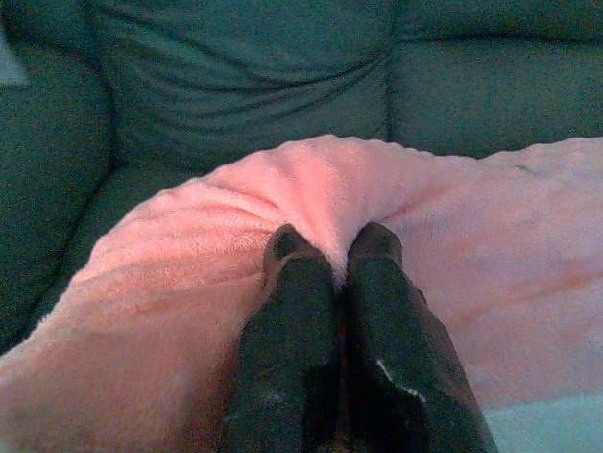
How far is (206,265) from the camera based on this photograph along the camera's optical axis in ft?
0.351

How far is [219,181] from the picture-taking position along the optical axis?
13.3 centimetres

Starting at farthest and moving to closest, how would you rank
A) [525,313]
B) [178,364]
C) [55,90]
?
[55,90]
[525,313]
[178,364]

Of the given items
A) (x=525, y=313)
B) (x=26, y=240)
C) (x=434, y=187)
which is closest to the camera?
(x=525, y=313)

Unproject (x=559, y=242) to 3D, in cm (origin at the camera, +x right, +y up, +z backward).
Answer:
(7.7, -0.5, -11.4)

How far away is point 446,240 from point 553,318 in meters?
0.033

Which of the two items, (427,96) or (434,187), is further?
(427,96)

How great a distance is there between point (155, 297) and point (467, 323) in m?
0.075

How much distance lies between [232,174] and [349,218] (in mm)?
53

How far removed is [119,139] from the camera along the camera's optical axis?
614 millimetres

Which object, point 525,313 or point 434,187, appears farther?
point 434,187

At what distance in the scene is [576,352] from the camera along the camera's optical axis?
3.40 inches

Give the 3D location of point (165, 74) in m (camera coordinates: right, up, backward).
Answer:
(-0.201, 0.224, -0.569)

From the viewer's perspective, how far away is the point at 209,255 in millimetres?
110

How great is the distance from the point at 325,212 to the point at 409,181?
35 mm

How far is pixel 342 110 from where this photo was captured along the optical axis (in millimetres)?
667

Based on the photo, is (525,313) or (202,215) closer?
(525,313)

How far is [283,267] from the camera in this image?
7.5cm

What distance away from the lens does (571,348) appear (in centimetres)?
8.7

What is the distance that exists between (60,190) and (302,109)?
37.1 cm

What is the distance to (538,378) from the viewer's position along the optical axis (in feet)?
0.267

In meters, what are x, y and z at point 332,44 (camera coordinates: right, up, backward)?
(0.049, 0.289, -0.612)

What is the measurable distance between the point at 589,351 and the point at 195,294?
0.302 ft
